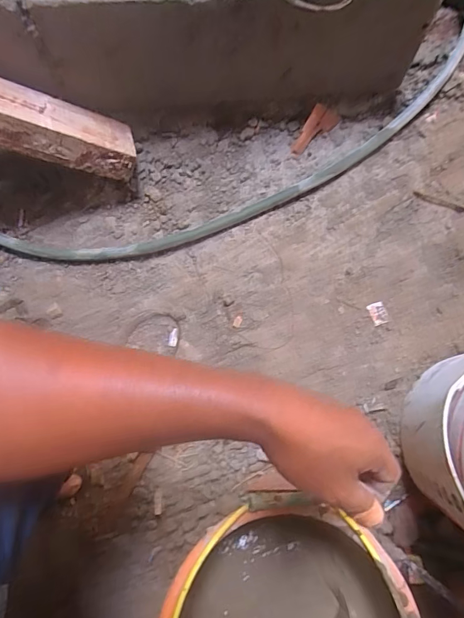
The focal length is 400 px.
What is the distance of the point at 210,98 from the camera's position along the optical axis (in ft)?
2.406

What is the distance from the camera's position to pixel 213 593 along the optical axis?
0.536 meters

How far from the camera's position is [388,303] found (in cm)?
71.4

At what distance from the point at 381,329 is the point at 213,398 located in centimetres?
53.5

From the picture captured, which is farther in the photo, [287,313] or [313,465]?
[287,313]

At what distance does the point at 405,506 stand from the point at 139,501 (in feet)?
1.415

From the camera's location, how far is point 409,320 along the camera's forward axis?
70.3cm

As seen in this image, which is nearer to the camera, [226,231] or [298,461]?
[298,461]

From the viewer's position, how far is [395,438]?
65.4cm

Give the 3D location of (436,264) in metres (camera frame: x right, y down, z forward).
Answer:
(0.370, -0.081, 0.718)

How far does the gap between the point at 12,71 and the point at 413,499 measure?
3.132 feet

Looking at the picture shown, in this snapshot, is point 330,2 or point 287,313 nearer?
point 330,2

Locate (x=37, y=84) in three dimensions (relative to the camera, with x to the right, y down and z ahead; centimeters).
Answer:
(-32.9, -38.1, 68.8)

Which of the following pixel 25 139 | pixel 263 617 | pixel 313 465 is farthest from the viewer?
pixel 25 139

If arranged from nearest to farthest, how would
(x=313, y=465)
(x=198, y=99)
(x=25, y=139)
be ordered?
1. (x=313, y=465)
2. (x=25, y=139)
3. (x=198, y=99)

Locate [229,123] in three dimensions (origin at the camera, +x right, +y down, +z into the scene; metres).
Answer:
(-0.004, -0.365, 0.789)

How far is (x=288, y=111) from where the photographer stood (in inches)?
30.27

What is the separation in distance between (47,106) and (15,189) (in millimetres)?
205

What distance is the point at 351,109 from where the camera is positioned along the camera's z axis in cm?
76.4

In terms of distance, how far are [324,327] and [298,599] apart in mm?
402

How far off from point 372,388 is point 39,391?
57.3 centimetres

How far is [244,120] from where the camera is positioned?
0.778 m

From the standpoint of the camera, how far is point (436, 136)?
760 millimetres
